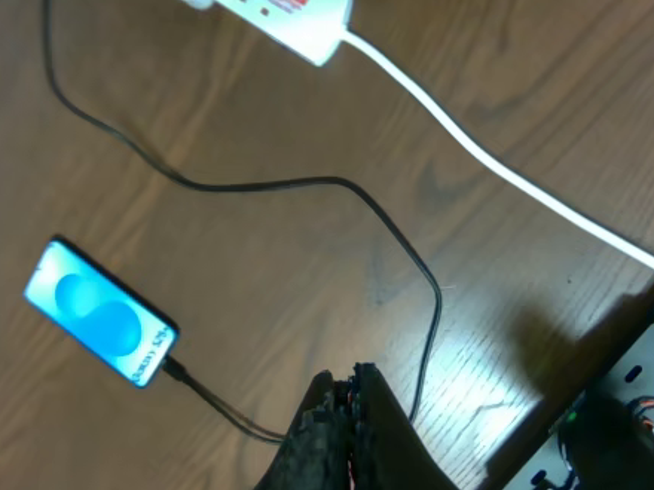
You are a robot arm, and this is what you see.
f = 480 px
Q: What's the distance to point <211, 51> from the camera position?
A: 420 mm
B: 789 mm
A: A
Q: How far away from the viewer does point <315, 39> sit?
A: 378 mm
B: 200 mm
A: A
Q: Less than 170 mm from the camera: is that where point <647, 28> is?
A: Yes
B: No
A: B
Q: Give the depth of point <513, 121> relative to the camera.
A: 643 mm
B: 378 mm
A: B
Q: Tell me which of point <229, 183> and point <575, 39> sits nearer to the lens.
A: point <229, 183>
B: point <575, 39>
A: B
